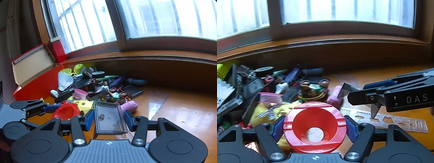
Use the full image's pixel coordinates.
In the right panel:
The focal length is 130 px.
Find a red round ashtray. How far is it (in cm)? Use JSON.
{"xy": [315, 134], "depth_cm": 13.8}
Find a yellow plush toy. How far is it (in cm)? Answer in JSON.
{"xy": [271, 112], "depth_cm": 18.3}
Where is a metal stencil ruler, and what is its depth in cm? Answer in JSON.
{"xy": [390, 120], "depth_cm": 21.5}
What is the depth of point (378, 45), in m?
0.378
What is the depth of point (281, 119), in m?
0.130
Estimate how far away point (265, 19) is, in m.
0.485
